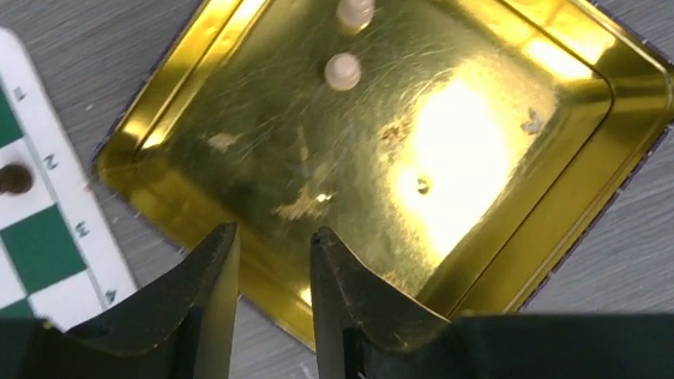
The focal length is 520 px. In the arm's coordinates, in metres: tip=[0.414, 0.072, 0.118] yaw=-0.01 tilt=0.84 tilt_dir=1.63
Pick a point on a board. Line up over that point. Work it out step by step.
Board: pixel (28, 260)
Where the gripper would land: (291, 203)
Offset right in the image ≈ -0.135 m
Offset up in the image ≈ -0.030 m
Image right, in the arm's axes = (cos(yaw), sin(yaw)) = (cos(-0.01), sin(-0.01)) = (1.000, -0.010)
Image up, in the arm's axes = (-sin(yaw), cos(yaw)) = (0.010, 1.000)
Move = offset right · image right + offset up · image up = -0.135 · (1.000, -0.010) + (-0.030) · (0.010, 1.000) = (-0.135, -0.029) m
Goal = tip + move = (0.414, 0.072) + (-0.135, -0.029) = (0.279, 0.043) m
Length of the move = √((-0.135)² + (-0.029)²) = 0.138 m
Lined up to begin with (within 0.02 m)? 0.138 ≥ 0.02, so no
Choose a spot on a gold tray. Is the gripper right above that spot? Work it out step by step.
Gold tray: pixel (458, 162)
Where the gripper would land: (291, 203)
Offset right in the image ≈ 0.078 m
Offset up in the image ≈ 0.020 m
Image right, in the arm's axes = (cos(yaw), sin(yaw)) = (cos(-0.01), sin(-0.01)) = (1.000, -0.010)
Image up, in the arm's axes = (-sin(yaw), cos(yaw)) = (0.010, 1.000)
Move = offset right · image right + offset up · image up = 0.078 · (1.000, -0.010) + 0.020 · (0.010, 1.000) = (0.078, 0.019) m
Goal = tip + move = (0.414, 0.072) + (0.078, 0.019) = (0.492, 0.091) m
Length of the move = √(0.078² + 0.019²) = 0.080 m
Lined up (within 0.02 m)? 0.080 ≥ 0.02, so no
